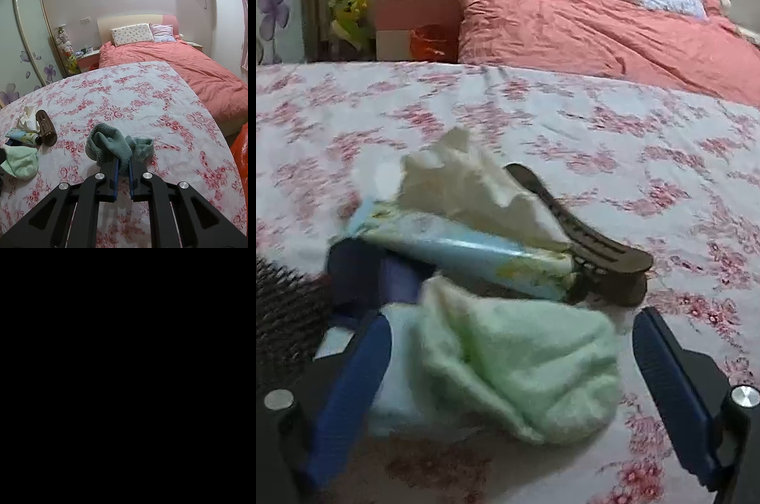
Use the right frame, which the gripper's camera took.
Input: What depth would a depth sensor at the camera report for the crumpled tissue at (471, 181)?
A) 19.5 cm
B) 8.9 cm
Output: A
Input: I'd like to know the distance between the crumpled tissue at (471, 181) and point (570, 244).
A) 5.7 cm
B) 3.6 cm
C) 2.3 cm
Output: A
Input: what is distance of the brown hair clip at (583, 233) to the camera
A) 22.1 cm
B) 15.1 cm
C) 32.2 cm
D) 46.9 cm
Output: A
